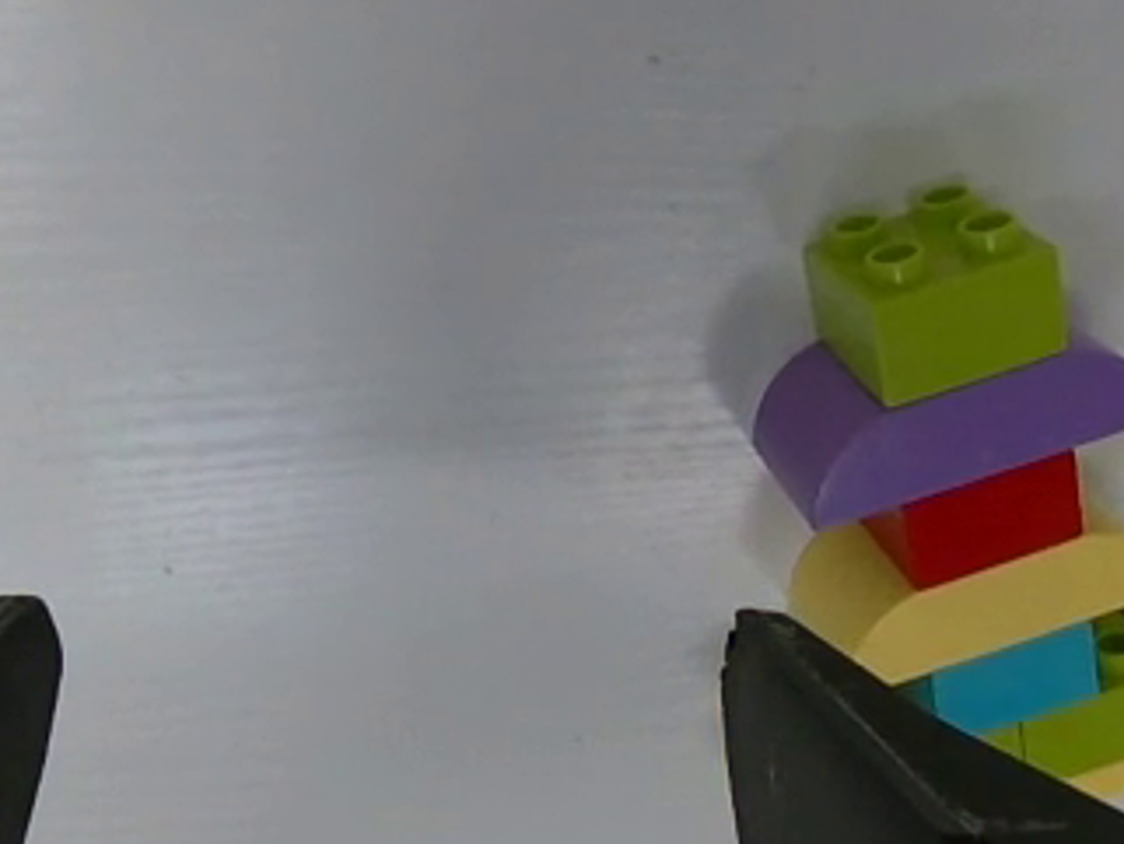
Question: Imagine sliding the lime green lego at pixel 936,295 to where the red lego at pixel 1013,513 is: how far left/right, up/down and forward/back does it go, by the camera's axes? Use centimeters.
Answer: right 2.2 centimetres; down 3.5 centimetres; forward 2.2 centimetres

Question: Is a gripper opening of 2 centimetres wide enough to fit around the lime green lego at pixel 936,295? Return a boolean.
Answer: false

